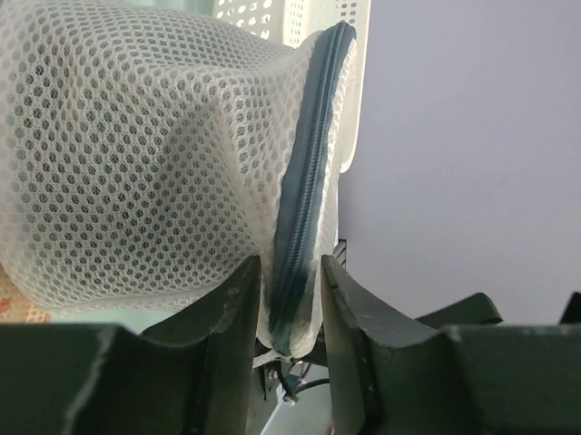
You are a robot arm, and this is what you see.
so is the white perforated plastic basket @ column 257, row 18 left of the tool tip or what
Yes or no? Yes
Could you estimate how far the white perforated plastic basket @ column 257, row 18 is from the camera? About 26.6 cm
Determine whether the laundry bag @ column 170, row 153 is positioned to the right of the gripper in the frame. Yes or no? No
